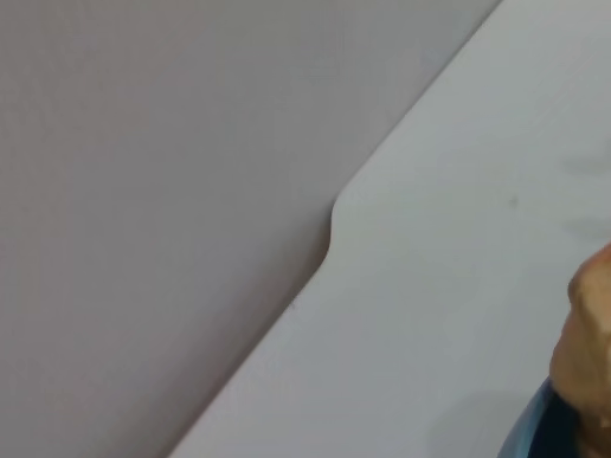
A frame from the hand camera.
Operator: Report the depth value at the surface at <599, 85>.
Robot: 46.9 cm
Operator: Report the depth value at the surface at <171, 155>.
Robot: 33.0 cm
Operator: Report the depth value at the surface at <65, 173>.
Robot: 28.7 cm
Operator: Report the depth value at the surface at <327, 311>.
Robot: 39.7 cm
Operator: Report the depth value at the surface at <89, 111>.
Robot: 28.7 cm
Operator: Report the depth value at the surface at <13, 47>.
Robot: 25.4 cm
